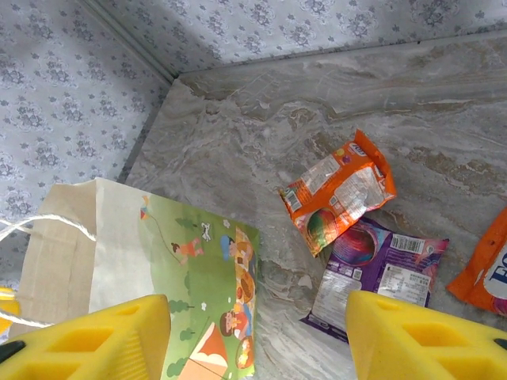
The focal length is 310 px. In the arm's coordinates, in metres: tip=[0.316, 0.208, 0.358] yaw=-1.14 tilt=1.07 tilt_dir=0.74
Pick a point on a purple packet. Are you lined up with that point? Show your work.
Purple packet: at (380, 273)
Where the gripper would land if lowered vertically: (405, 353)
Offset right in the picture: about -0.004 m
Offset up in the picture: about 0.083 m
Picture right, in the arm's axes = (cos(yaw), sin(yaw)) = (cos(-1.14), sin(-1.14)) = (0.418, -0.909)
Picture up, in the arm's axes = (-sin(yaw), cos(yaw)) = (0.909, 0.418)
Move = offset right * picture right + offset up * picture up = -0.004 * (0.418, -0.909) + 0.083 * (0.909, 0.418) = (0.074, 0.038) m
Goal = tip + move = (0.316, 0.208) + (0.074, 0.038) = (0.390, 0.246) m
Distance to move = sqrt(0.074^2 + 0.038^2) = 0.083 m
Lined up (within 0.02 m)? 0.083 >= 0.02, so no
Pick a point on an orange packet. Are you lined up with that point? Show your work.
Orange packet: at (337, 191)
Where the gripper would land if lowered vertically: (405, 353)
Offset right in the picture: about -0.034 m
Offset up in the picture: about 0.199 m
Picture right, in the arm's axes = (cos(yaw), sin(yaw)) = (cos(-1.14), sin(-1.14)) = (0.418, -0.909)
Picture up, in the arm's axes = (-sin(yaw), cos(yaw)) = (0.909, 0.418)
Move = offset right * picture right + offset up * picture up = -0.034 * (0.418, -0.909) + 0.199 * (0.909, 0.418) = (0.167, 0.114) m
Goal = tip + move = (0.316, 0.208) + (0.167, 0.114) = (0.483, 0.322) m
Distance to move = sqrt(0.167^2 + 0.114^2) = 0.202 m
Lined up (within 0.02 m)? 0.202 >= 0.02, so no
